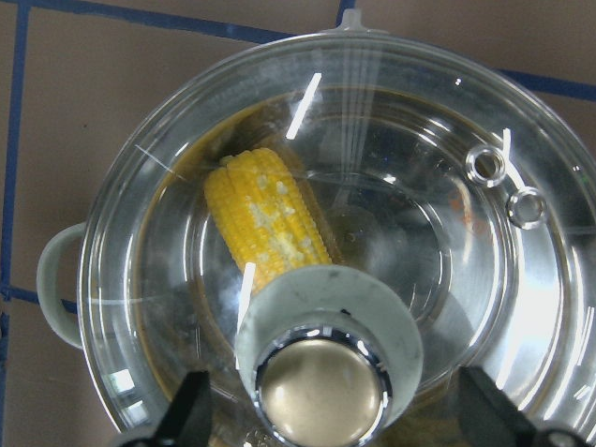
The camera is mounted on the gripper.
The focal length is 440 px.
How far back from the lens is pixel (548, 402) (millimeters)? approximately 200mm
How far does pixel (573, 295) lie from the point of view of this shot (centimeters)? approximately 19.6cm
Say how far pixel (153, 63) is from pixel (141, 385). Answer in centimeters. approximately 22.8cm
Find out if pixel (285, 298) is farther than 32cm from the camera nope
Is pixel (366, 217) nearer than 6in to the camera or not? nope
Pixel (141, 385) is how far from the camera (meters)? approximately 0.217m
